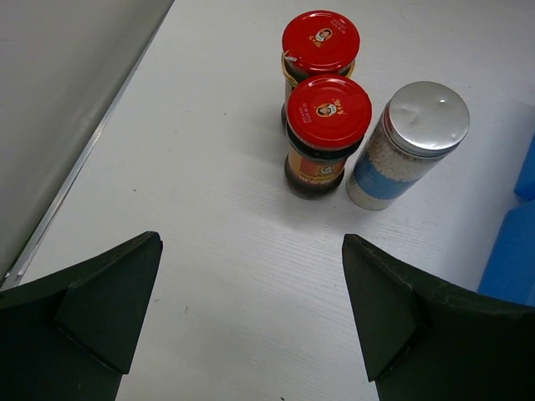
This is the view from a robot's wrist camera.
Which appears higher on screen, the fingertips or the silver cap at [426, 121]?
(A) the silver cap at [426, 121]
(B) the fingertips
A
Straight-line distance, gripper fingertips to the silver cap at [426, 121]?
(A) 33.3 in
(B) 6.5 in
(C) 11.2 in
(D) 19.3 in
B
